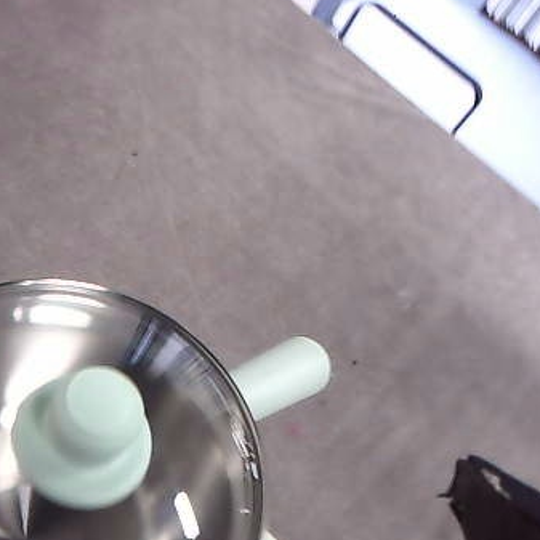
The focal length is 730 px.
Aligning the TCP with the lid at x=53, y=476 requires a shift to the left.
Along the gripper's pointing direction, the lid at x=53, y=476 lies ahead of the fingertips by 10.2 centimetres.
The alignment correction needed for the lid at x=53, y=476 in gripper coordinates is 5.0 centimetres to the left and 6.6 centimetres down.
